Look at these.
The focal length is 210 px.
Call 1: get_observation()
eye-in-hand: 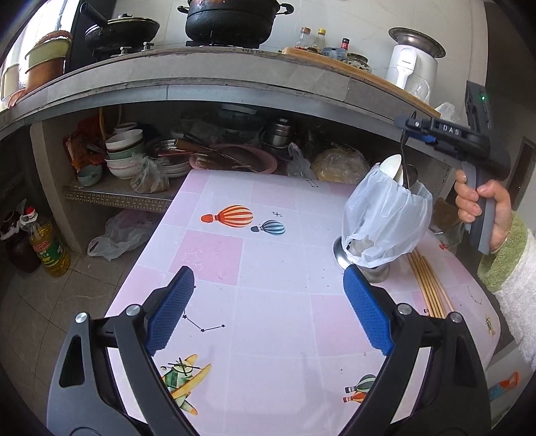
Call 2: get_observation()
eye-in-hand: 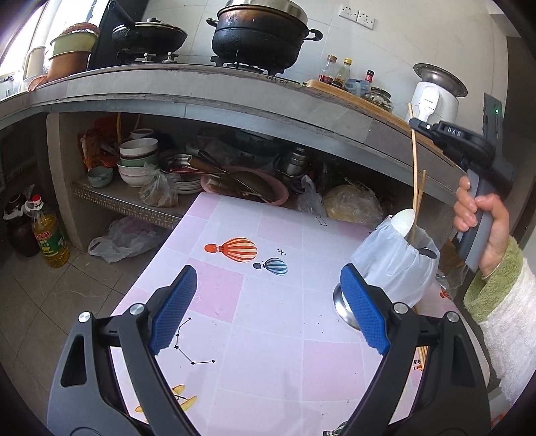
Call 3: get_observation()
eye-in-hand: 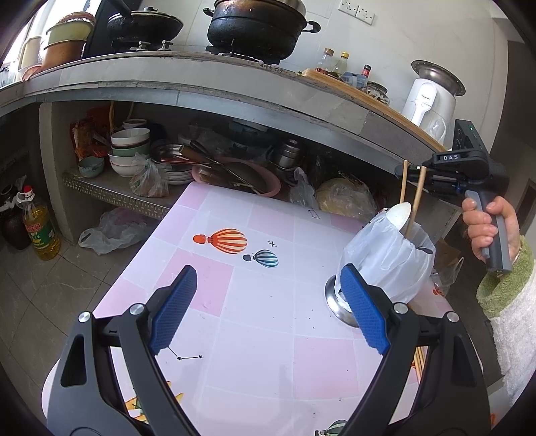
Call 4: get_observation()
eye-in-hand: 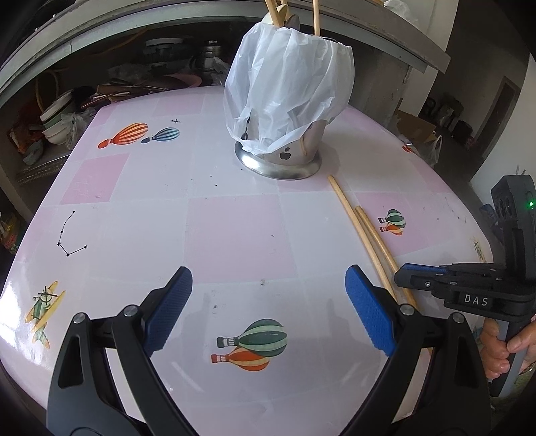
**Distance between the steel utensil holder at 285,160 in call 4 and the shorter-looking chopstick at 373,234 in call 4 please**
132mm

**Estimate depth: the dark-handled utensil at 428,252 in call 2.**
219mm

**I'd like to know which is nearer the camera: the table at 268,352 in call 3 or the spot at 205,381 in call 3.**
The spot at 205,381 in call 3

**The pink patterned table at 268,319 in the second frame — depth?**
267mm

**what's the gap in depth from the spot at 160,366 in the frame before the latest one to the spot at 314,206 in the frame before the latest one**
487mm

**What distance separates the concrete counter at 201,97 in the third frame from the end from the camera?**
327mm

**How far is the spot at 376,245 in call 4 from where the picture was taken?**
203mm

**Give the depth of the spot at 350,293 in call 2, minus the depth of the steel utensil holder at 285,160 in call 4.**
-133mm

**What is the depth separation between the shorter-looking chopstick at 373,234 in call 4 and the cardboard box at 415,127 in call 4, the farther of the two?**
592mm

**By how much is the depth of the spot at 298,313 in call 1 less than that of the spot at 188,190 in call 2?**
407mm

